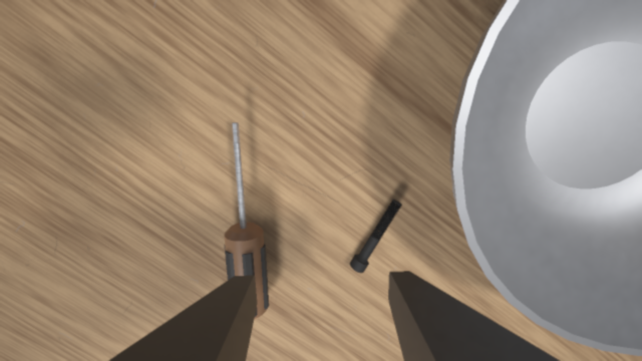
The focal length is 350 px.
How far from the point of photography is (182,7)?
0.160 meters

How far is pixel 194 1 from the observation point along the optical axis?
15.9 centimetres

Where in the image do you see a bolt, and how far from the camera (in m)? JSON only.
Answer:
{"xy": [374, 238], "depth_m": 0.182}

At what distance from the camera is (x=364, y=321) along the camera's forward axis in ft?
0.675

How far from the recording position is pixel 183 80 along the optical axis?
0.556 ft

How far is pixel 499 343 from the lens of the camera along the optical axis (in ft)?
0.235

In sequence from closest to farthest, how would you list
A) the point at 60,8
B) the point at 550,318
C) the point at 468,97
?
the point at 468,97, the point at 550,318, the point at 60,8

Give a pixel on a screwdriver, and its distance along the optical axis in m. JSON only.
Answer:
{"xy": [246, 241], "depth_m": 0.171}

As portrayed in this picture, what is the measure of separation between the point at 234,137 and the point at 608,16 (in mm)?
173

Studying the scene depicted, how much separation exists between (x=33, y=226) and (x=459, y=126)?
22.9 cm

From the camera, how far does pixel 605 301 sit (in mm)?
153

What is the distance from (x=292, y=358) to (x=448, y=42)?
199 millimetres

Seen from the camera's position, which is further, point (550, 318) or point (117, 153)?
point (117, 153)

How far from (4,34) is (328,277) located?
0.204 meters

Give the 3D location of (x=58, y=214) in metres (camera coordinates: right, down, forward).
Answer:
(-0.147, 0.019, 0.193)

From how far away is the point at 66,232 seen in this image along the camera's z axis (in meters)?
0.197

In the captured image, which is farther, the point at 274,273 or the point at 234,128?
the point at 274,273

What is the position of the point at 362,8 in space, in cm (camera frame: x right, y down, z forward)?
(1.9, -7.8, 15.7)

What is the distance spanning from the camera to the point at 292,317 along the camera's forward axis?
207 millimetres
